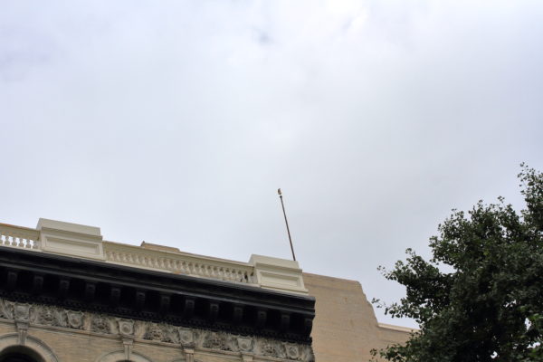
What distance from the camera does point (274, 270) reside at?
32.5 meters

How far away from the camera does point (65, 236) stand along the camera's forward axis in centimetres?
3006

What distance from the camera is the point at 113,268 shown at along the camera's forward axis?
29.1 metres

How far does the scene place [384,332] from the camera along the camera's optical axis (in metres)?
50.3

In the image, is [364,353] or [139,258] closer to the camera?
[139,258]

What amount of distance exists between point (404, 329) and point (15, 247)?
2622 cm

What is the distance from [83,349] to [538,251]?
12447 millimetres

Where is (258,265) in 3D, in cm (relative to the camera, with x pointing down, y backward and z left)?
(255, -3234, 40)

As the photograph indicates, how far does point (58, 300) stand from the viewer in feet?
93.4

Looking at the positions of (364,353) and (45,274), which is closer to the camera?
(45,274)

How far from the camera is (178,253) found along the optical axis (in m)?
31.9

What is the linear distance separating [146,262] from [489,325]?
9.85 metres

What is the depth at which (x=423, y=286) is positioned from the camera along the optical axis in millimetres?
32250

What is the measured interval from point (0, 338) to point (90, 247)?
4122 millimetres

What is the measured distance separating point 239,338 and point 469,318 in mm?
6376

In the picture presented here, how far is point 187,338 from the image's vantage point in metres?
29.4

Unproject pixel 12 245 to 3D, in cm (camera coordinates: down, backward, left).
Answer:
(177, -2931, 709)

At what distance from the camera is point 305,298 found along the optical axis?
31.2 m

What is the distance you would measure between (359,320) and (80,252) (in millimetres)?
22590

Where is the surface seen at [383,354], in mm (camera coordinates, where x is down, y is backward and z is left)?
(5002, -30922, -3226)

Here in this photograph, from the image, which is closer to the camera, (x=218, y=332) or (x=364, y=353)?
(x=218, y=332)
